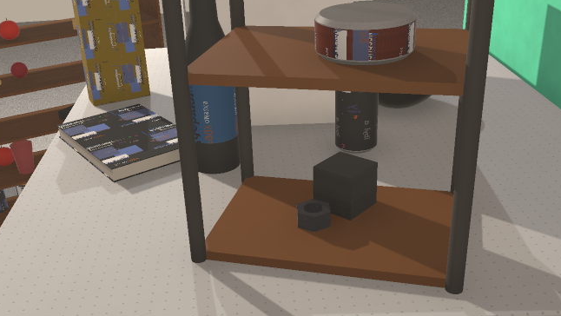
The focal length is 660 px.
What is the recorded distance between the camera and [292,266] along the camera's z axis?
598 millimetres

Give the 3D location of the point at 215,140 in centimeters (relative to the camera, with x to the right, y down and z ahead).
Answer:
(-7.6, -2.1, 77.0)

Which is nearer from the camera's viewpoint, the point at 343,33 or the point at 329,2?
the point at 343,33

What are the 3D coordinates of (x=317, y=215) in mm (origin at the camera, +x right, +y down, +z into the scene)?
(36, 56, 635)

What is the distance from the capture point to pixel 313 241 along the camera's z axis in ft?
2.048

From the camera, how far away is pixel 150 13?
2.359 m

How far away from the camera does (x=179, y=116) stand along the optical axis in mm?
553

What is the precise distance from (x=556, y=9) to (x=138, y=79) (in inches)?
24.95

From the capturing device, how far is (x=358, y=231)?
63.9 centimetres

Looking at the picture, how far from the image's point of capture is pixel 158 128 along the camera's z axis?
883mm

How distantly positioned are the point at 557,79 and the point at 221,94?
1.730 feet

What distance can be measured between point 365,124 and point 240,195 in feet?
0.631

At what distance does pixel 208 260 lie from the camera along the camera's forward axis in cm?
61.7

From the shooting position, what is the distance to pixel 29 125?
2.298m

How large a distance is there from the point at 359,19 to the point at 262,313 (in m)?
0.254

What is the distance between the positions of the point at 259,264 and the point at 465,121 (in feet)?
0.751

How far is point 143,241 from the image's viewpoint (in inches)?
25.69

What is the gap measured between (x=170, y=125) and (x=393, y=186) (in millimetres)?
322

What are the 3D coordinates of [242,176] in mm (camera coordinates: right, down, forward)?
(-44, 22, 756)
